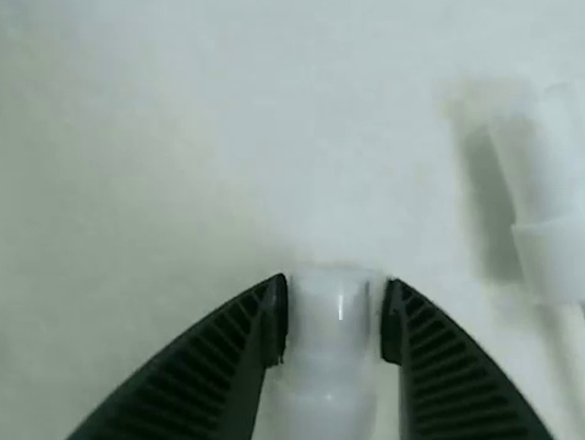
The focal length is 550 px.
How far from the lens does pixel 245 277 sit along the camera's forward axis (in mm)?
136

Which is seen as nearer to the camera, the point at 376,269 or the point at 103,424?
the point at 103,424

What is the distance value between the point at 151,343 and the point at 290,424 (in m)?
0.040

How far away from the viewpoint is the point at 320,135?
5.21 inches

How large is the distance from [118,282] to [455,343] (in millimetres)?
83

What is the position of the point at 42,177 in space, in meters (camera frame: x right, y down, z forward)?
(-0.061, -0.010, 0.141)

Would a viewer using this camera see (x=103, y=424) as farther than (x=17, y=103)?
No

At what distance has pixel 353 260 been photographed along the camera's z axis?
0.132 m

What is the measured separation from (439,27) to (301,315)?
7.5 cm

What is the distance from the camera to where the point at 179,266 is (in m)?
0.138

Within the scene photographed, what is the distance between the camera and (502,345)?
0.129m

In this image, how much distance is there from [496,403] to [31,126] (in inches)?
4.82

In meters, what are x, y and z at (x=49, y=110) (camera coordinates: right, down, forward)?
(-0.059, -0.026, 0.140)

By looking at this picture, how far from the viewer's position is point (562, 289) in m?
0.120

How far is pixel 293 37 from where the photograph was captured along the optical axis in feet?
0.435

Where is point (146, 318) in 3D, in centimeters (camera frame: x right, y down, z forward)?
(-3.6, 2.4, 14.0)

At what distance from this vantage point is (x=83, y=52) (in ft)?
0.453

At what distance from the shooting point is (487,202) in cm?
12.7

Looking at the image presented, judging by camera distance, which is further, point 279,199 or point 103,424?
point 279,199

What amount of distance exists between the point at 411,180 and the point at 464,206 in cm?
1.4

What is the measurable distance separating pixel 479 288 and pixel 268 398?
5.9cm
